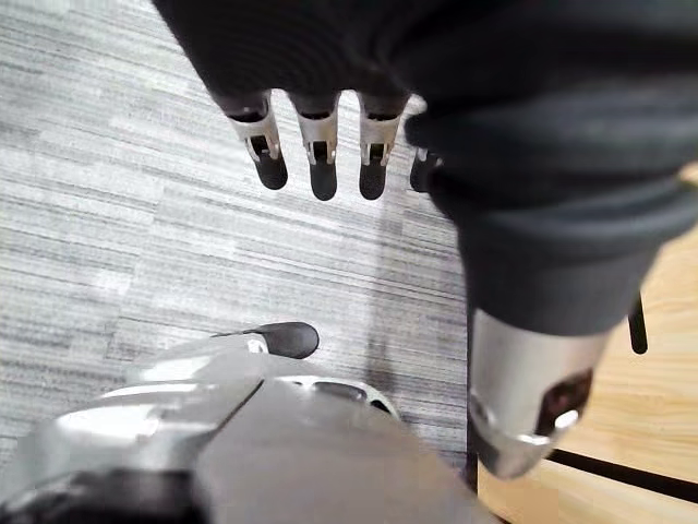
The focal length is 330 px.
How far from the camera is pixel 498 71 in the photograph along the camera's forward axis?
0.05m

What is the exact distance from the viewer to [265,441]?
0.12 metres

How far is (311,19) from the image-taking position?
6.3cm

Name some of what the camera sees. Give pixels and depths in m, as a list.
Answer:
- floor [108,230]: 0.568 m

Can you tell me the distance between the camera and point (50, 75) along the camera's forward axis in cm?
61.2

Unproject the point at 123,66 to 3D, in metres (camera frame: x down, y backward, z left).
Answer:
(-0.409, -0.655, 0.466)

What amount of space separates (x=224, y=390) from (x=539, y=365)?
0.16 metres

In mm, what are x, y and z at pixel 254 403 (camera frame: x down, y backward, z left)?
(61, -154, 48)

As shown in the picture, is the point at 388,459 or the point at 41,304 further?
the point at 41,304

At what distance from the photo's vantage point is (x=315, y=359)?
23.62 inches

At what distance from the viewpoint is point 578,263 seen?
0.184 ft

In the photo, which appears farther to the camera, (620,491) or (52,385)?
(52,385)

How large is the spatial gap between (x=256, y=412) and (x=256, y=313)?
47.0 cm

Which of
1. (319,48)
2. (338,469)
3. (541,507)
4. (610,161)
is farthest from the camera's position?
(541,507)

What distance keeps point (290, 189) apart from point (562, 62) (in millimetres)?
672

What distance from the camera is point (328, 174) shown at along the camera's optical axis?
17.6cm

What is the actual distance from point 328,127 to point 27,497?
0.17m

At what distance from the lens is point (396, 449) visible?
0.434 feet
